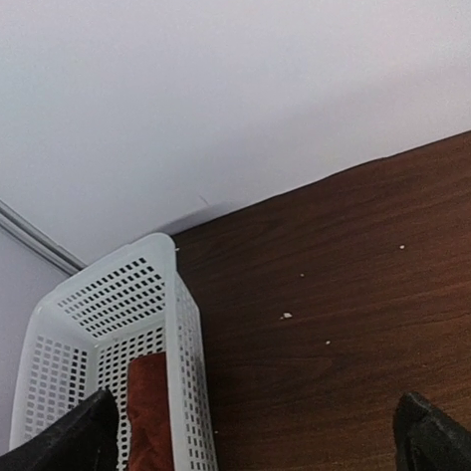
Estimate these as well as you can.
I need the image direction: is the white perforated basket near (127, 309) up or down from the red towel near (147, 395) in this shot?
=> Up
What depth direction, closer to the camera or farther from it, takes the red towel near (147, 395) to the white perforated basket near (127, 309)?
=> Farther
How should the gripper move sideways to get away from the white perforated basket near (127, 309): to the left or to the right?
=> Right
